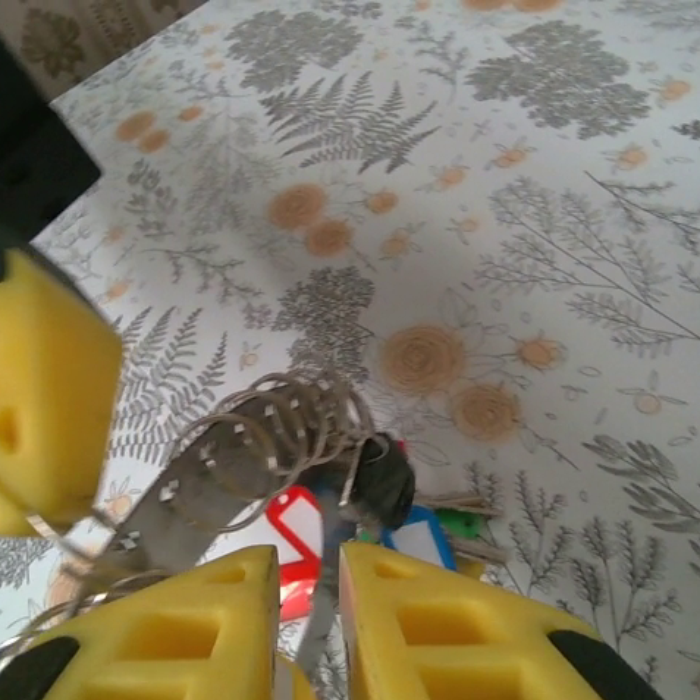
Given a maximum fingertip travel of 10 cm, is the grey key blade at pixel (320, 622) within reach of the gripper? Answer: No.
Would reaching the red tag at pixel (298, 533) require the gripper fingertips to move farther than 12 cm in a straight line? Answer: Yes.
